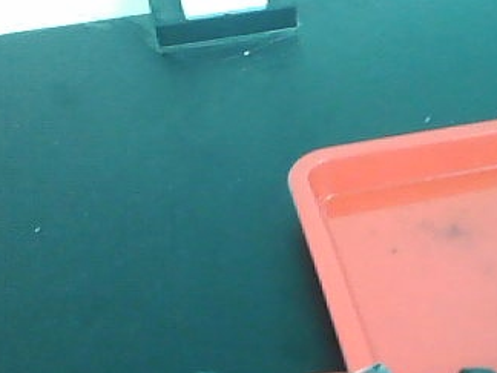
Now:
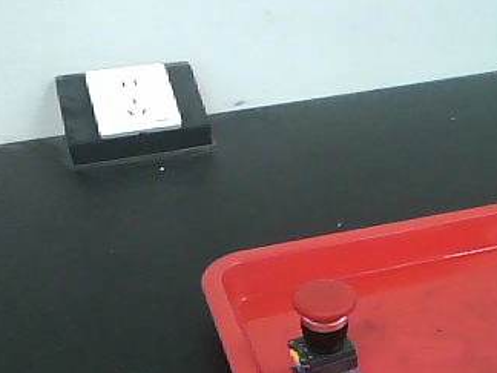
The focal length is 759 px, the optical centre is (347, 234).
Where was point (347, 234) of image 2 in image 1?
[436, 133]
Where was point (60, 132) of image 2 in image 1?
[146, 11]
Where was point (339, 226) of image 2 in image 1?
[427, 121]
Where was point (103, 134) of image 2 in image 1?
[188, 15]
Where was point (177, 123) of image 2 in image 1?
[261, 4]
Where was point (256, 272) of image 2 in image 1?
[342, 171]
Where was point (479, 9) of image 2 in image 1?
out of view
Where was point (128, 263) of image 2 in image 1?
[214, 154]
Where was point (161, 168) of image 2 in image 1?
[246, 52]
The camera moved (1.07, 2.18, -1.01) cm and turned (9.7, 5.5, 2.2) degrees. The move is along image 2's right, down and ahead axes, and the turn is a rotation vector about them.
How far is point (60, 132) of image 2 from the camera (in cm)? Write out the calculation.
Same point in image 1: (146, 11)
Lens distortion: small
With the camera's turn undone = (146, 11) rotated by (-9.7, -5.5, -2.2) degrees = (68, 150)
Shift in y = 150 - 132 = 18 px
Pixels from centre = 150 - 234 = -84 px
Depth = (focal length * move down - pixels from centre * move ahead) / shift = (759 * 2.18 - (-84) * (-1.01)) / 18 = (1654.62 - 84.84) / 18 = 1569.78 / 18 = 87.2 cm
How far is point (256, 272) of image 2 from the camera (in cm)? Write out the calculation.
Same point in image 1: (342, 171)
Lens distortion: small
With the camera's turn undone = (342, 171) rotated by (-9.7, -5.5, -2.2) degrees = (269, 302)
Shift in y = 302 - 272 = 30 px
Pixels from centre = 302 - 234 = 68 px
Depth = (focal length * move down - pixels from centre * move ahead) / shift = (759 * 2.18 - 68 * (-1.01)) / 30 = (1654.62 - (-68.68)) / 30 = 1723.3 / 30 = 57.4 cm
